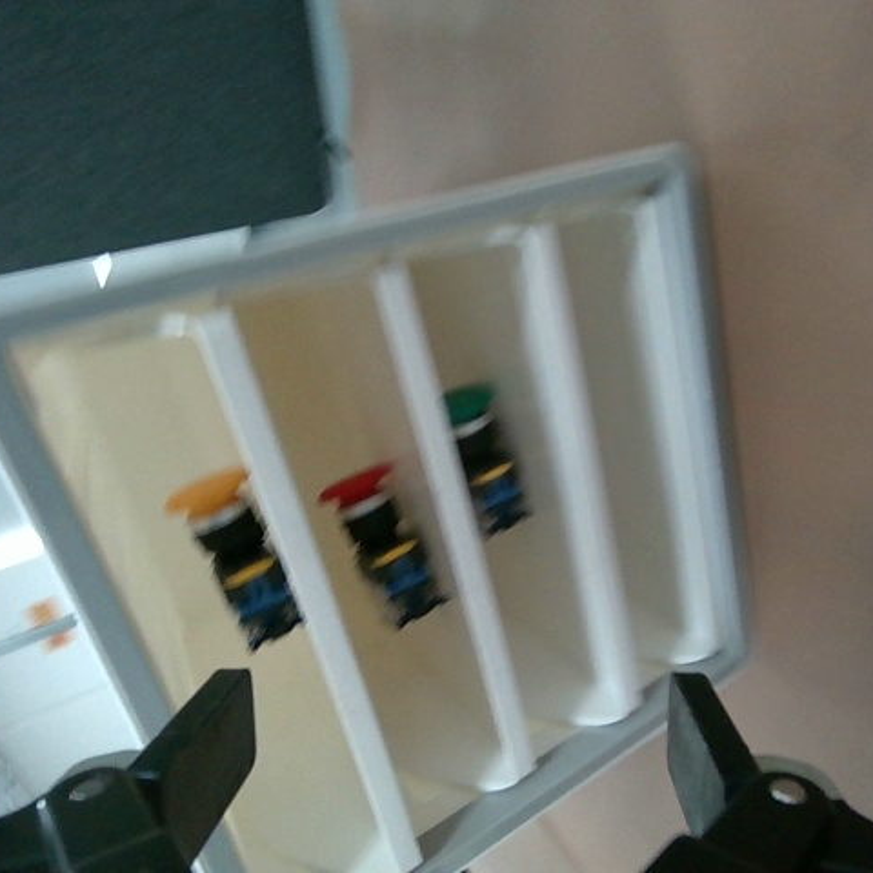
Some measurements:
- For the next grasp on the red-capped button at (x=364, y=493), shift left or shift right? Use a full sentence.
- With respect to the fingers, the red-capped button at (x=364, y=493) is located on the left.
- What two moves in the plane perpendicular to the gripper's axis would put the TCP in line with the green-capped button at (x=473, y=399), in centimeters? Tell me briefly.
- It's 0.7 cm left and 6.7 cm up.
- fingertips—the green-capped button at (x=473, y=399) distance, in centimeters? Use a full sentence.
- The straight-line distance between the gripper tips and the green-capped button at (x=473, y=399) is 23.4 cm.
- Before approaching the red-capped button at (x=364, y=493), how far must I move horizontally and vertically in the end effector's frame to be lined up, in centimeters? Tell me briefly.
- Move 6.1 cm left and 2.0 cm up.
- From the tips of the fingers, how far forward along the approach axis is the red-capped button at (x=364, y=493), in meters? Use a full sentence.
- The fingertips would come level with the red-capped button at (x=364, y=493) after a forward move of 0.194 m.
